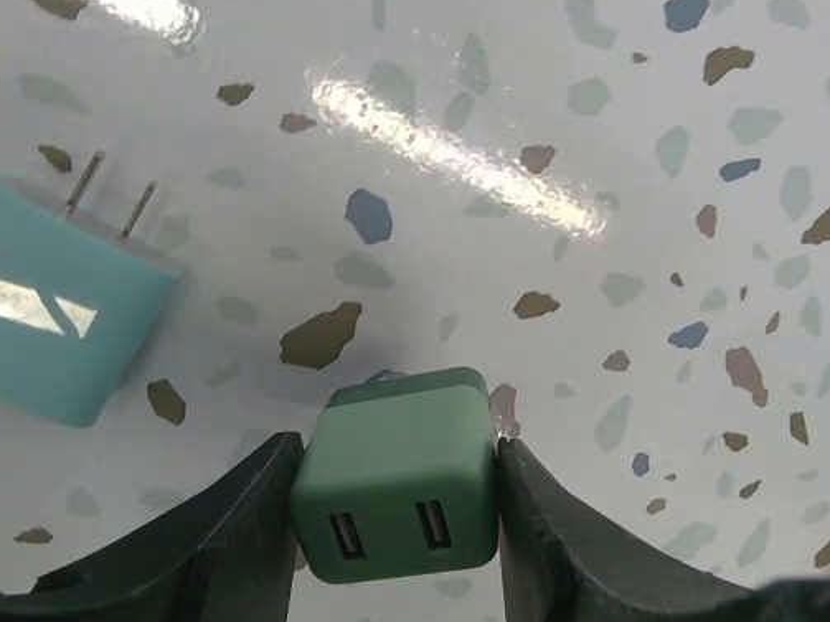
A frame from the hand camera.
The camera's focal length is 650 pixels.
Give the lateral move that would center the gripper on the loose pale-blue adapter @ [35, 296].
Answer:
Left 7.7 cm
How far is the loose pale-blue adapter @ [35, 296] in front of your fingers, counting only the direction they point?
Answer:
1.8 cm
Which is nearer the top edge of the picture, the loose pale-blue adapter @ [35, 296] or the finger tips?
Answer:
The loose pale-blue adapter @ [35, 296]
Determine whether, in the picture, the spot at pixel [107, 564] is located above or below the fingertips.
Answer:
Below
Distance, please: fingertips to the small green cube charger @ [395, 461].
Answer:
2.5 cm
